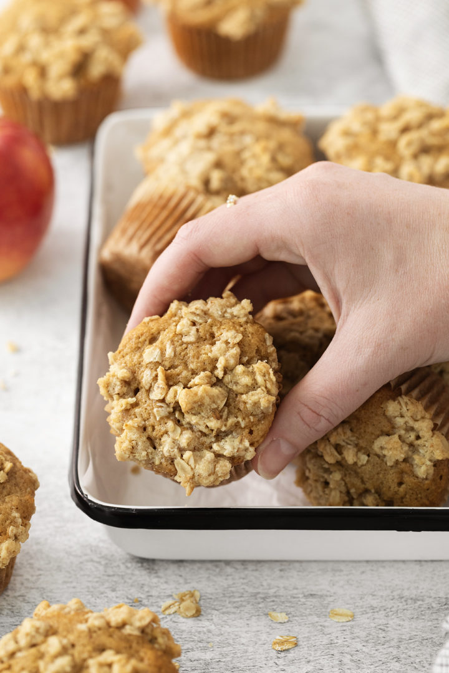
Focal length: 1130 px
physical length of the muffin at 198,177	0.101 metres
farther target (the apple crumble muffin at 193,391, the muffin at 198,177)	the muffin
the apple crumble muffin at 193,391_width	0.062 metres
